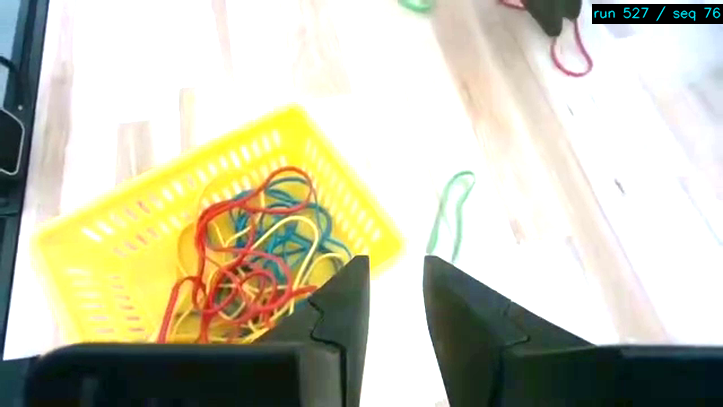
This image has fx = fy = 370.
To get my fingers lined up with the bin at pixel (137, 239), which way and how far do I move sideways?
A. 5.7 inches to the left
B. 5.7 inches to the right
A
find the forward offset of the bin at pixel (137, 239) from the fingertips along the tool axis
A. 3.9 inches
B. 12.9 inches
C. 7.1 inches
A
